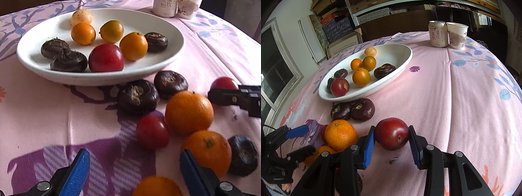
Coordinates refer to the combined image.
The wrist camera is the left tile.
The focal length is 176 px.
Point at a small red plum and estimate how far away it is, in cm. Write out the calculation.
Location: (152, 131)
Endpoints: (144, 116), (159, 149)
Apparent size = sqrt((159 - 144)^2 + (149 - 116)^2) = 36 px
Actual size ≈ 3.1 cm
Distance = focal length * actual size / apparent size = 176 * 3.1 / 36 = 15.2 cm
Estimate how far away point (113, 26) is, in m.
0.247
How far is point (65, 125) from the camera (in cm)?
16.4
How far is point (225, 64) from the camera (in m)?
0.276
